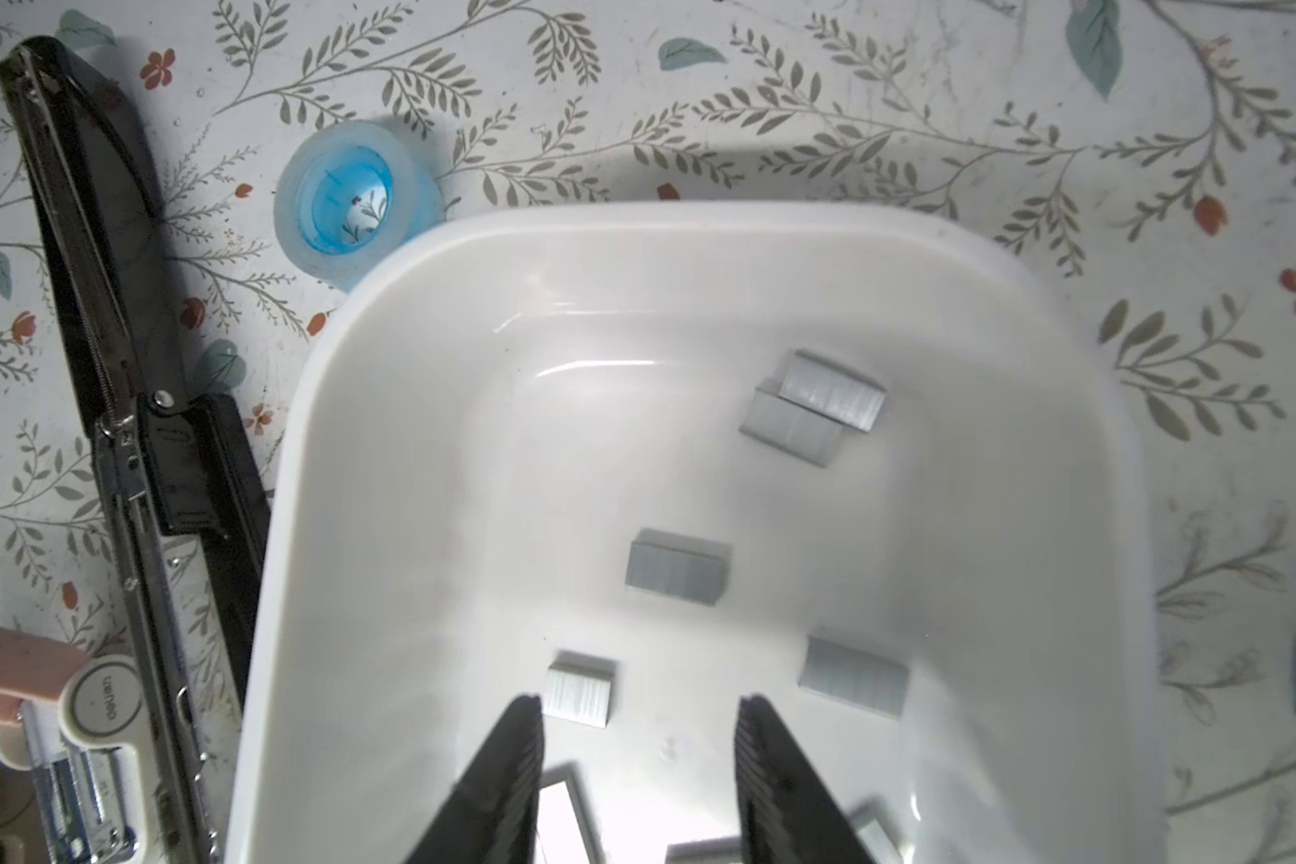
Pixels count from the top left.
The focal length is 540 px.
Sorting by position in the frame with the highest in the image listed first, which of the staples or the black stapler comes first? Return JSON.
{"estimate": "the black stapler"}
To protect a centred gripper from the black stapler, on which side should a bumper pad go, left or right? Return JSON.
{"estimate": "left"}
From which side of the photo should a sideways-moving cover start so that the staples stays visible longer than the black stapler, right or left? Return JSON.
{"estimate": "left"}
